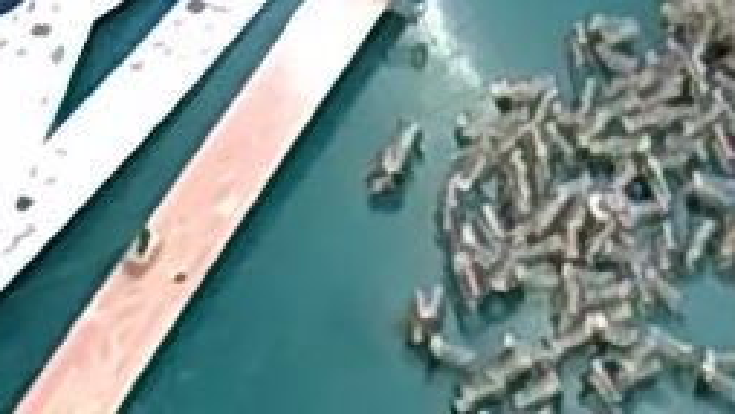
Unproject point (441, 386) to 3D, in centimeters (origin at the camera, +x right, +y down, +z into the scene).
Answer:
(1.5, 3.7, 35.1)

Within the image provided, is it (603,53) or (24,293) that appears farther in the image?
(603,53)

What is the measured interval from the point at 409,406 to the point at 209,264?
5.5 centimetres

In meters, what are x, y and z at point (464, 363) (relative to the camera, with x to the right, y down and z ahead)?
(0.020, 0.032, 0.352)

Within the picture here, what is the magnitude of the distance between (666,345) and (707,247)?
2.9cm

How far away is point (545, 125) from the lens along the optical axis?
0.39 metres

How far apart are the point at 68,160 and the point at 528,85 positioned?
0.354 feet

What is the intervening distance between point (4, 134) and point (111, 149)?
2.5 centimetres

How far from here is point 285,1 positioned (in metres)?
0.42

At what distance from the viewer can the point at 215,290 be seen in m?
0.37

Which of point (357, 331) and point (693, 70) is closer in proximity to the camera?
point (357, 331)

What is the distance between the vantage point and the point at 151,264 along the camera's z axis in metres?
0.36

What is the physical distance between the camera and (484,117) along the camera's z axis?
1.303 feet

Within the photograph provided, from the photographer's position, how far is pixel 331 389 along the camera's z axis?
35.3 cm

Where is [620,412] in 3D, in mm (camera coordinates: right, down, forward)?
(51, 41, 346)

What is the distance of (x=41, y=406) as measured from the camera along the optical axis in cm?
34.5

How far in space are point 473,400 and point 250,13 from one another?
0.13 metres

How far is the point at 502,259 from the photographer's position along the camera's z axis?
369mm

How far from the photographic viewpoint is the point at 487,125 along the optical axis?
1.296ft

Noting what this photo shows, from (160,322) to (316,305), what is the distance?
34mm
